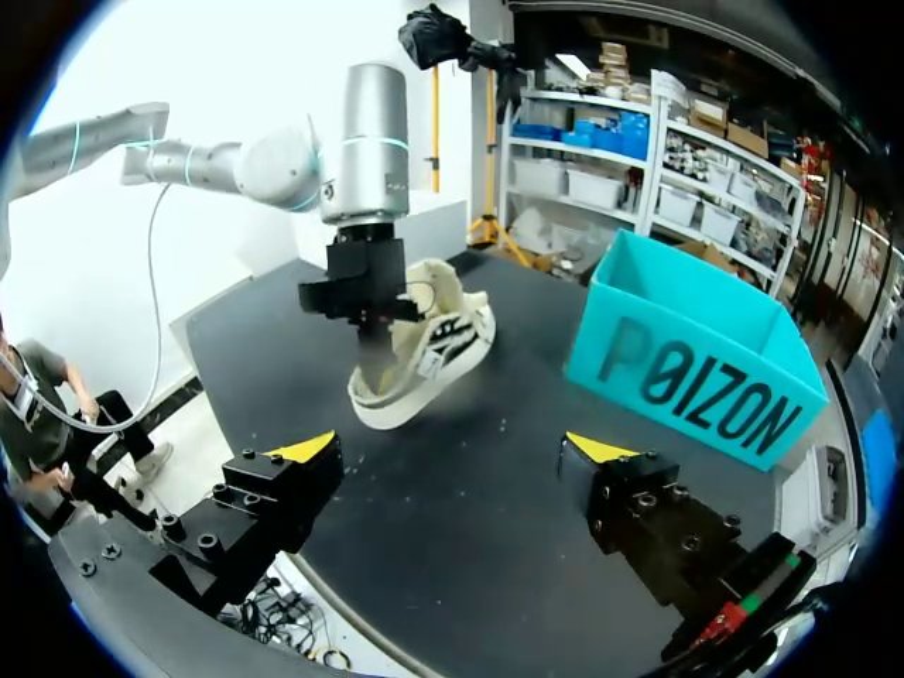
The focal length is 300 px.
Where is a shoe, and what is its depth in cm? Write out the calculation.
Position in the image: (438, 349)
Edges: (385, 428), (461, 285)
Span in pixels = √((461 - 385)² + (428 - 285)²) = 162 px
Physical span ≈ 20.1 cm
Distance = focal length · physical span / span in pixels = 300 · 20.1 / 162 = 37.2 cm
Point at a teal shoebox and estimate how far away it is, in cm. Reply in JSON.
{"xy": [685, 345], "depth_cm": 26.0}
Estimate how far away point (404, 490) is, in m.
0.277
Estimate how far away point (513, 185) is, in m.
2.259
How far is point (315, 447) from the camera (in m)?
0.091
